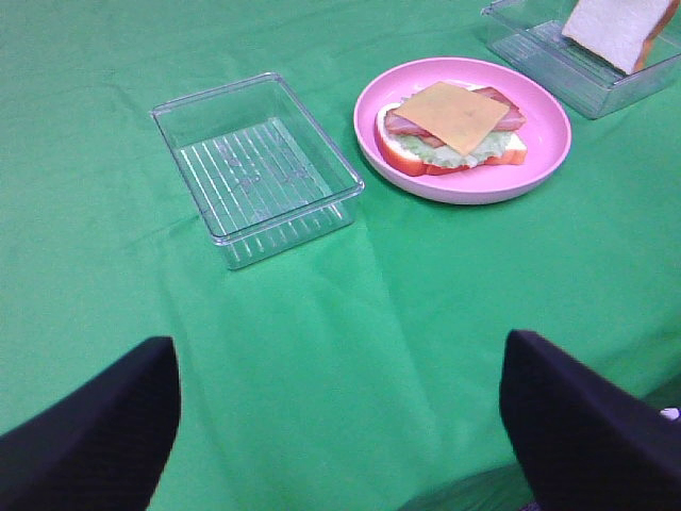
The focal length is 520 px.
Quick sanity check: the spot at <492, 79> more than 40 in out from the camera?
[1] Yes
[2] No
[2] No
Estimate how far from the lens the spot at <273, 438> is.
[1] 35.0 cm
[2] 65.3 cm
[1] 35.0 cm
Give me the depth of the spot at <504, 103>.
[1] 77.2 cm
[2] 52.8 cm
[2] 52.8 cm
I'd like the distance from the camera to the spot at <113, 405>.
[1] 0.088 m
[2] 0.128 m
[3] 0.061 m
[1] 0.088 m
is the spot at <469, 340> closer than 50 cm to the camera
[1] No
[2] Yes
[2] Yes
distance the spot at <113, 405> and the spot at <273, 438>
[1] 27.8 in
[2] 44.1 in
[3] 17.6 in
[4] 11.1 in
[4] 11.1 in
